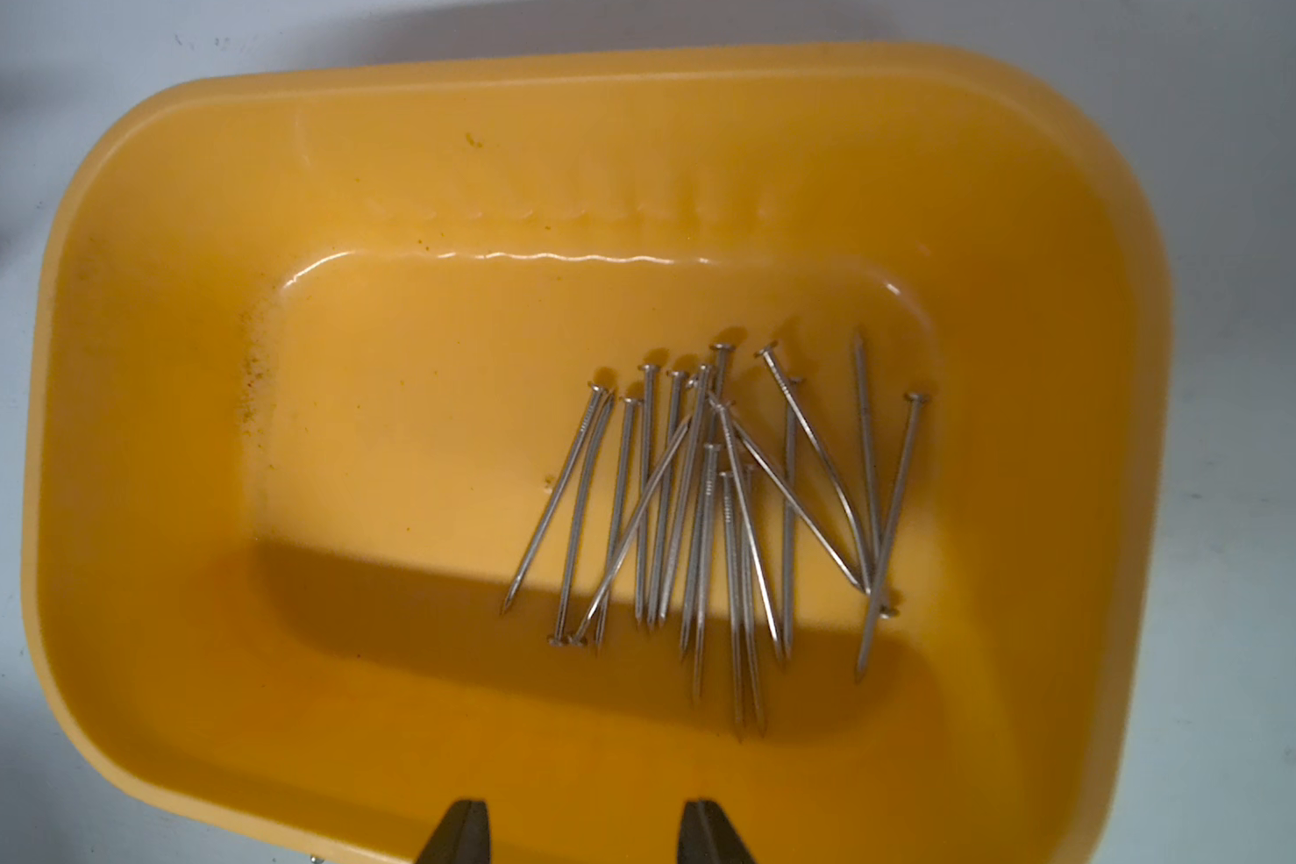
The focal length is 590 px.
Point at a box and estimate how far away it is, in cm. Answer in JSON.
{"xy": [146, 520], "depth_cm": 17.4}
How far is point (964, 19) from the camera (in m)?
0.161
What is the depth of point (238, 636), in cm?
19.5
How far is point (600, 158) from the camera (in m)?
0.143
